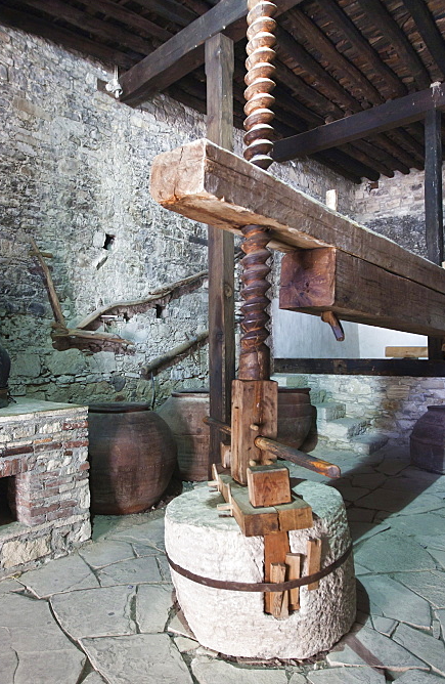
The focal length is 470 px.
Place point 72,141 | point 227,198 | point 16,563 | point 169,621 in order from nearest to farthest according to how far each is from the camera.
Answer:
point 227,198 → point 169,621 → point 16,563 → point 72,141

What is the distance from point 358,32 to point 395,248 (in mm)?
2911

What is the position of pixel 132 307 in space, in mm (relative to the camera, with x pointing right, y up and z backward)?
(-1108, 420, -5679)

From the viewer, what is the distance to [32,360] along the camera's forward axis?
4.76 meters

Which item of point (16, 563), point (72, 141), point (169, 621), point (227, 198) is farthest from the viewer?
point (72, 141)

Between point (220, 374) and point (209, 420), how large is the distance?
1.43ft

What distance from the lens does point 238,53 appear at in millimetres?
5014

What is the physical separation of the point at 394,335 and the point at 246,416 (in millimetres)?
8248

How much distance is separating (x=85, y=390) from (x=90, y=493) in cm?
183

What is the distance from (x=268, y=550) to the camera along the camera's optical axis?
2.03m

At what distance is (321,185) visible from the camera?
922cm

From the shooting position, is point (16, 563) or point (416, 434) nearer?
point (16, 563)

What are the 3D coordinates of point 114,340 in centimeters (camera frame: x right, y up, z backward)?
(-126, 2, -538)

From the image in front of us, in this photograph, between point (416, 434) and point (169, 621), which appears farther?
point (416, 434)

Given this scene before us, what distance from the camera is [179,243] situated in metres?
6.30

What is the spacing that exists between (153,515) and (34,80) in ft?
14.8

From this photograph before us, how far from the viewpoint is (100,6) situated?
4.35 m

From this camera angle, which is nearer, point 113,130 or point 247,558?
point 247,558

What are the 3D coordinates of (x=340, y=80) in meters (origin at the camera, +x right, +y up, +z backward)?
(1.36, 3.05, -5.49)

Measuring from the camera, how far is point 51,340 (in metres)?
4.91

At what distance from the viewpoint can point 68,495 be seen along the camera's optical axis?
3169mm

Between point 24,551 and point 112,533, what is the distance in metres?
0.70

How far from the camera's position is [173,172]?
6.00ft
